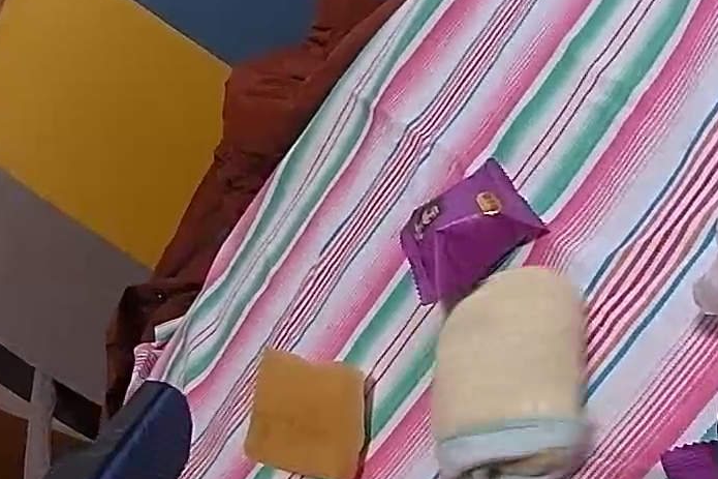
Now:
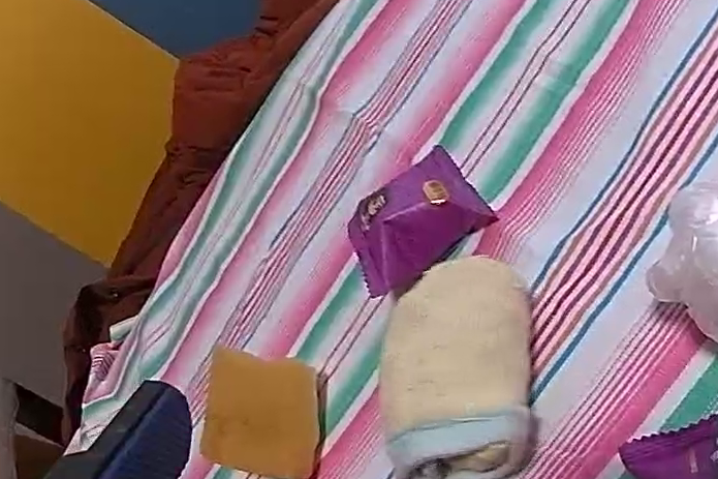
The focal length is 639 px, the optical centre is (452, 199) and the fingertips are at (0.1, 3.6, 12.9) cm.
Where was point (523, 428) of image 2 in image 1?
[576, 434]
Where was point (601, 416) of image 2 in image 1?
[645, 424]
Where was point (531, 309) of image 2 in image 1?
[581, 319]
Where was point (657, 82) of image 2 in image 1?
[707, 101]
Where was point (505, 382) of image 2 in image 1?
[557, 389]
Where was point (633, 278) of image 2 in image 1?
[680, 291]
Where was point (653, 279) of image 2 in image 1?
[699, 292]
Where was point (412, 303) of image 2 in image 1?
[465, 311]
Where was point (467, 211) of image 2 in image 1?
[519, 223]
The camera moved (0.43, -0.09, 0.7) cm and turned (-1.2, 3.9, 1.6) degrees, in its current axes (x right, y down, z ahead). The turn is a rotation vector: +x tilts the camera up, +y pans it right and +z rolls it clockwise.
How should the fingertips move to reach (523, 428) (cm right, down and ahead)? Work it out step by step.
Match in image 1: (576, 434)
Lens distortion: too large to triangulate
Depth ≈ 18.9 cm
Right of the camera ≈ 2.2 cm
Down from the camera ≈ 7.1 cm
From the fingertips = (right, down, depth) - fingertips = (2.2, 7.1, 18.9) - (0.1, 3.6, 12.9) = (2.1, 3.5, 6.0) cm
Between the fingers? no
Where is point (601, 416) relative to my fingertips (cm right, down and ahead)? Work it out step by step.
Match in image 1: (645, 424)
Lens distortion: too large to triangulate
Depth ≈ 20.0 cm
Right of the camera ≈ 5.0 cm
Down from the camera ≈ 7.2 cm
From the fingertips = (right, down, depth) - fingertips = (5.0, 7.2, 20.0) - (0.1, 3.6, 12.9) = (4.9, 3.6, 7.1) cm
Between the fingers? no
